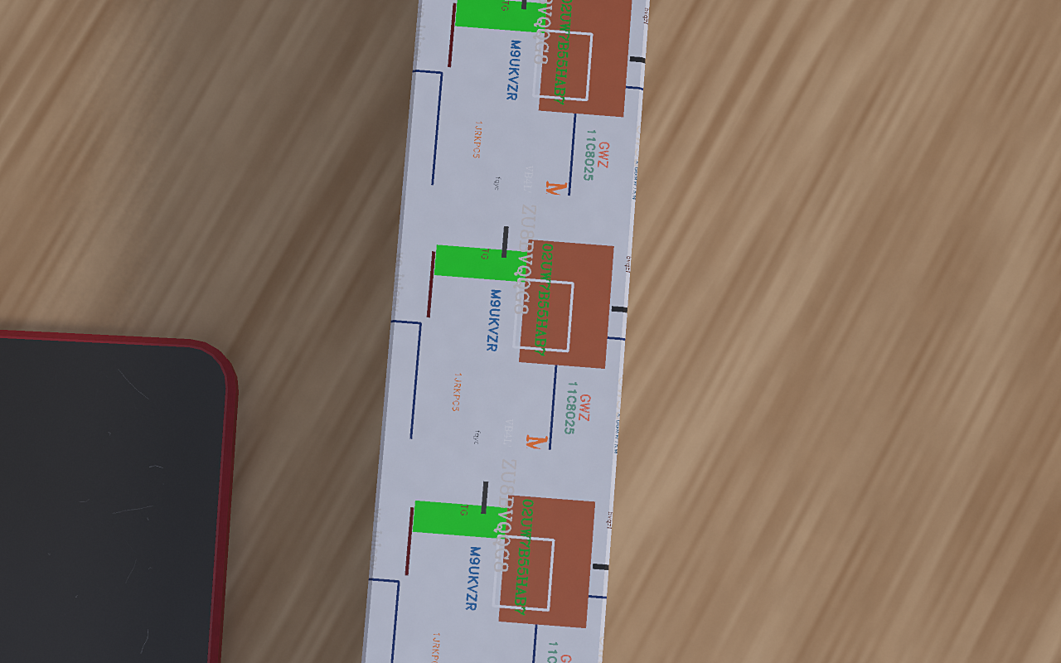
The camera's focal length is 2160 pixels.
Please tell me the depth of pixel (175,491) as seen from the camera. (Unit: centimeters) Roughly is fine. Tell me briefly. -> Close to 46 cm.
From the camera, how far is pixel (65,32) (centimeters)? Roughly is fine. Tell me briefly. -> 48 cm, roughly.
Please report the distance between the lens and pixel (666,567). (Unit: centimeters) Roughly is fine. Tell me briefly. -> Looks like 47 cm.
Estimate the camera's range to pixel (909,108). (Unit: centimeters) Roughly is fine. Answer in a sentence. -> I'd say 48 cm.
